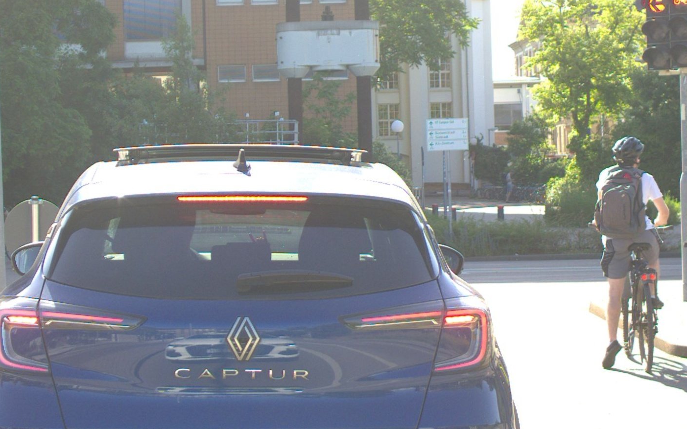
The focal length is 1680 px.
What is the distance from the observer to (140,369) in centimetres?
486

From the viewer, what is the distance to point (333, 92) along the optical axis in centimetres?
6734

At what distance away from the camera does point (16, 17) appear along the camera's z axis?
5302cm

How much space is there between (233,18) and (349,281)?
74872mm

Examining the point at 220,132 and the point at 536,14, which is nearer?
the point at 220,132

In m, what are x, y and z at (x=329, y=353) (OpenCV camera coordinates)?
(-0.04, 0.40, 4.87)

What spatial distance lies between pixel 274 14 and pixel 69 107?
2681 cm

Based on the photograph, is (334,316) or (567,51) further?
(567,51)

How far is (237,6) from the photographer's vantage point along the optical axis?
79.3m

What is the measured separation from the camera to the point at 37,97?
171ft

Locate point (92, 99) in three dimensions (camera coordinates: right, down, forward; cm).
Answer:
(-917, -417, 6104)

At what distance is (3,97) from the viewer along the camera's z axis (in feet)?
171

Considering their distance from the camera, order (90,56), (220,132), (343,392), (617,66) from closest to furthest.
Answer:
(343,392) < (220,132) < (90,56) < (617,66)

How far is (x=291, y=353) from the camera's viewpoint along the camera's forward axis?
4.87m

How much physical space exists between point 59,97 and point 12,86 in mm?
2242

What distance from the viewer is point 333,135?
63763 mm

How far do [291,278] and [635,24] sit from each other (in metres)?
77.0

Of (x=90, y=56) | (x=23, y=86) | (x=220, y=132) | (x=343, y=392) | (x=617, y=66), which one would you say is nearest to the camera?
(x=343, y=392)

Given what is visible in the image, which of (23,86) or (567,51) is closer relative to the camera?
(23,86)

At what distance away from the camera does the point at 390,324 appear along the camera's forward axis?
494 cm

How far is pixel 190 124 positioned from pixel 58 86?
41.4ft

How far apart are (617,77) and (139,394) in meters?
72.6

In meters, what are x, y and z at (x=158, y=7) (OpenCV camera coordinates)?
(-8.75, -9.75, 79.28)
